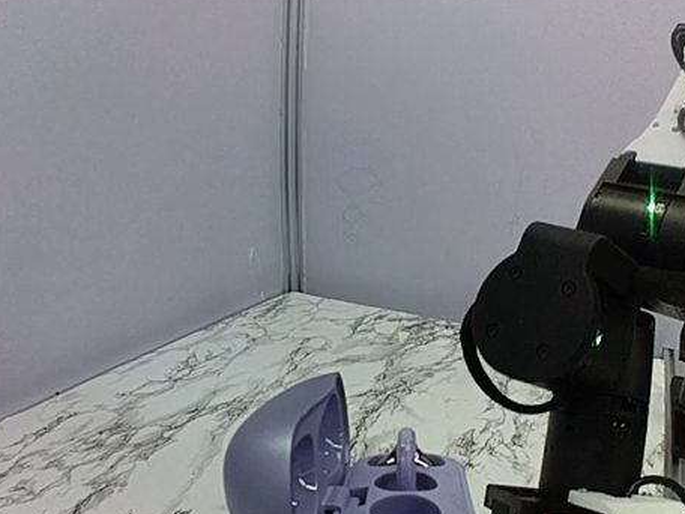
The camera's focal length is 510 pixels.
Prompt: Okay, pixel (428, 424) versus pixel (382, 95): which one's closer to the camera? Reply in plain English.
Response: Between pixel (428, 424) and pixel (382, 95), the one that comes first in depth is pixel (428, 424).

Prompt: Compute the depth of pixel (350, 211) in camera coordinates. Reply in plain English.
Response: From the look of it, pixel (350, 211) is 972mm from the camera.

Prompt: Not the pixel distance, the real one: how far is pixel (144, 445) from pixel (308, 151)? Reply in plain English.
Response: The distance of pixel (144, 445) from pixel (308, 151) is about 667mm.

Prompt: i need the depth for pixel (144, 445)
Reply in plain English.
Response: Measured from the camera, pixel (144, 445) is 496mm away.

